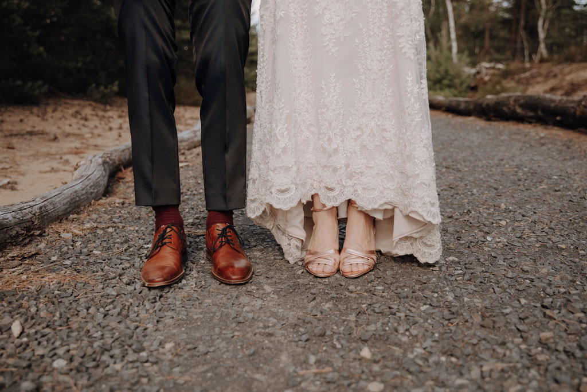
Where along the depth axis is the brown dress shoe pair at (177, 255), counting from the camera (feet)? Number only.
4.9
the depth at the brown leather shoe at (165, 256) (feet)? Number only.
4.9
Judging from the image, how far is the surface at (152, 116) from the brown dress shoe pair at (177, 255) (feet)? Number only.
1.3
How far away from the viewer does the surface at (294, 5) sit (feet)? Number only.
4.8
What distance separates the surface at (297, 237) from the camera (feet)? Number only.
5.2
